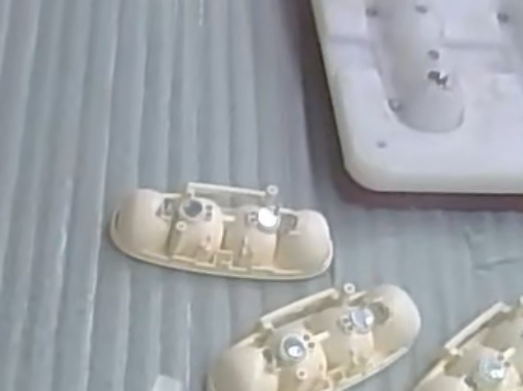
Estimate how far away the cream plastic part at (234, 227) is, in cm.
26.8
